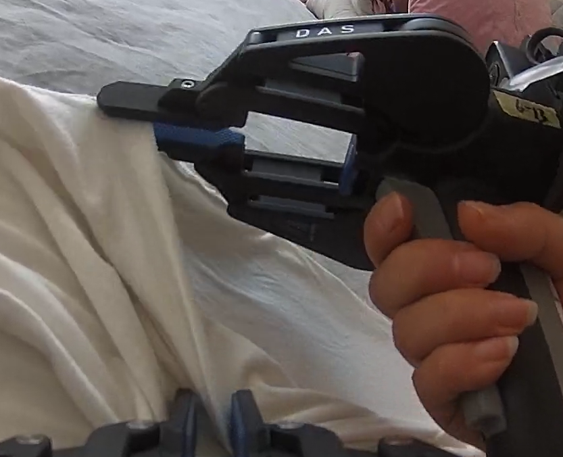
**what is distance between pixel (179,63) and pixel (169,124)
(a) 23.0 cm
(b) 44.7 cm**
a

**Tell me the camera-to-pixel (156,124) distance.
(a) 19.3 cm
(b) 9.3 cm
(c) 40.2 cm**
a

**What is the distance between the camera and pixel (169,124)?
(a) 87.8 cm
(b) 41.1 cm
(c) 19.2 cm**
c

